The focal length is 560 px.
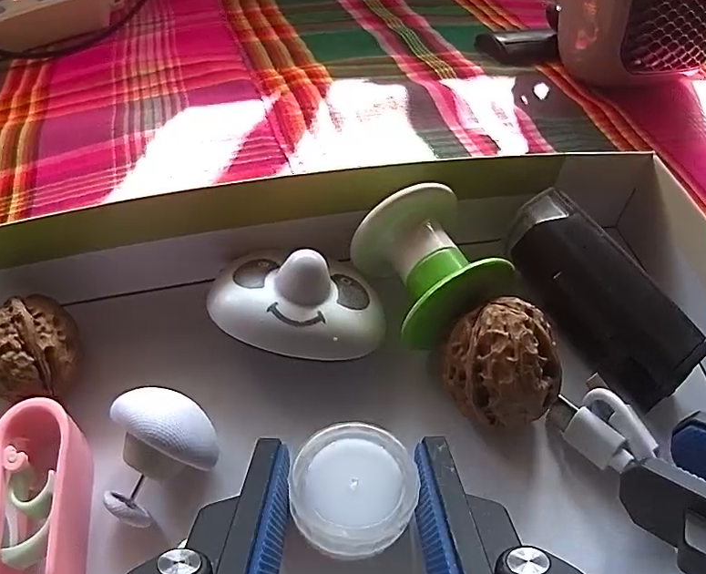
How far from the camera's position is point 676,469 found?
0.338 feet

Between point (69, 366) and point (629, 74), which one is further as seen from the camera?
point (629, 74)

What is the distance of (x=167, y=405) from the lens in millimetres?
112

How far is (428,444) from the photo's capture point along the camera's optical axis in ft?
0.372

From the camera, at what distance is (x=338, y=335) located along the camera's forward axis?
0.130 m

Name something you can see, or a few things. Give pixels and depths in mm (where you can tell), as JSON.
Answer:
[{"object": "white smiling-face gadget", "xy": [297, 306], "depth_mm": 130}, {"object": "pink holder", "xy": [37, 500], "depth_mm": 102}, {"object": "small clear round pot", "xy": [352, 497]}]

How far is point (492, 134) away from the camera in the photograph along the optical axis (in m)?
0.222

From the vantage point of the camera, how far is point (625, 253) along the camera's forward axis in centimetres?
14.1

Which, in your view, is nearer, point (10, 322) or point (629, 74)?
point (10, 322)

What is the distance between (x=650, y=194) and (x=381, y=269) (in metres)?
0.097

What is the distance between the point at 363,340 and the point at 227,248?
1.83 inches

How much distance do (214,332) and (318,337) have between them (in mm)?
36

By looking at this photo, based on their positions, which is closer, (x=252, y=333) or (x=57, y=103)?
(x=252, y=333)

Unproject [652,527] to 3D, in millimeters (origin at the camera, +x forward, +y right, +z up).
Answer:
(109, 71, -56)

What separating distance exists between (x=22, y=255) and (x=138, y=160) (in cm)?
7.6

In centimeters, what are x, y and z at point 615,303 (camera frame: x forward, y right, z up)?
(13.4, 6.8, -0.4)

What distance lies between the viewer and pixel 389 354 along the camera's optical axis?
0.149 metres

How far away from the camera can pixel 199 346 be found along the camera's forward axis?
146 millimetres
